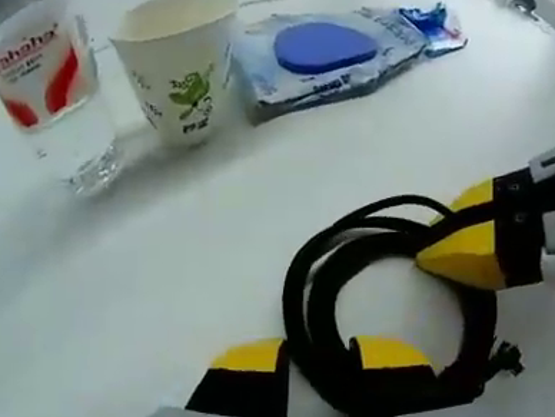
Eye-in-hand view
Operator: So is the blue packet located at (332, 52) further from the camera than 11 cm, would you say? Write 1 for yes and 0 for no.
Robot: 1
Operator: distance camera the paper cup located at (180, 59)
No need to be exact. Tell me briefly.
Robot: Somewhere near 13 cm.
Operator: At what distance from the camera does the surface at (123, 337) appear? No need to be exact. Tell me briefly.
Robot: 12 cm.
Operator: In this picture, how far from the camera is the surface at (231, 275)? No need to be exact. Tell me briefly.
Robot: About 14 cm.
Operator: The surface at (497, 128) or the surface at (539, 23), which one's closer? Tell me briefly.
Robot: The surface at (497, 128) is closest.
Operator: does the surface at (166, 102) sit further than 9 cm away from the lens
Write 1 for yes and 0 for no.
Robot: 1
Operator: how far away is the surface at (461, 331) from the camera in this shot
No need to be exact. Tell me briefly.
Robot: Approximately 13 cm.
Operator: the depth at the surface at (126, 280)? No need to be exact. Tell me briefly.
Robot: 14 cm or so.
